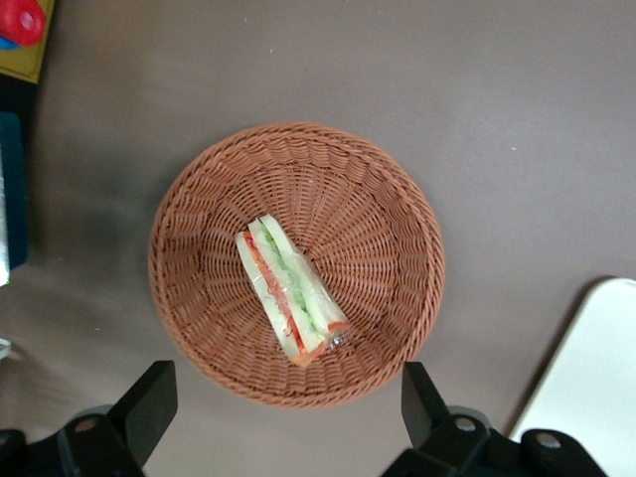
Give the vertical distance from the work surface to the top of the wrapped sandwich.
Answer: 12.9 centimetres
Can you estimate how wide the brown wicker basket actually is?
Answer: 28.9 centimetres
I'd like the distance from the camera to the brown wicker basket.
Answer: 40.3 centimetres
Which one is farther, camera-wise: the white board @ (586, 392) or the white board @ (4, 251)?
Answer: The white board @ (586, 392)
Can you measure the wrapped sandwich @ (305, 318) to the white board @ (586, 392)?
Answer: 36.1 centimetres
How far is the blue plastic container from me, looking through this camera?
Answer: 38.8 centimetres
